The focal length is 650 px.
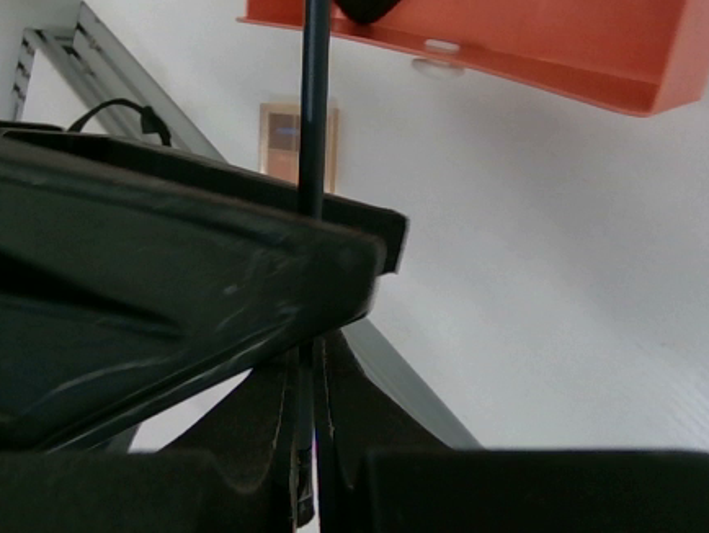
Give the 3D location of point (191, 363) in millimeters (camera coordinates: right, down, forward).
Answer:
(-28, 17, 111)

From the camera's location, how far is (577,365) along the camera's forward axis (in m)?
0.352

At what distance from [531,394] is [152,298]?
0.303 m

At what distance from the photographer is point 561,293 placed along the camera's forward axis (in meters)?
0.351

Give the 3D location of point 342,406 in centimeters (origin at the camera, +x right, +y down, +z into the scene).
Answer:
(-0.2, 2.0, 9.4)

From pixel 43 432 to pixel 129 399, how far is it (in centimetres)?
2.0

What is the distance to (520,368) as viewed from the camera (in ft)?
1.229

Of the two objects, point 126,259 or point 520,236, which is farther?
point 520,236

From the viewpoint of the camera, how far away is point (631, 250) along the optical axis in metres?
0.323

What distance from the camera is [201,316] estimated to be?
0.110 metres

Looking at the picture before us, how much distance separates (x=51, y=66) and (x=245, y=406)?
2.274 ft

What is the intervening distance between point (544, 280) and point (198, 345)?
0.277 metres

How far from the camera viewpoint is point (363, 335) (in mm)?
451

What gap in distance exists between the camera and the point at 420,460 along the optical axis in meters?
0.034

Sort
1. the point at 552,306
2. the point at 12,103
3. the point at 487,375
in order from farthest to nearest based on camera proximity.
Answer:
the point at 12,103
the point at 487,375
the point at 552,306

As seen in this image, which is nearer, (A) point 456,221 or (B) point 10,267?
(B) point 10,267

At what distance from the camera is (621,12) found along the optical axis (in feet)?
0.788
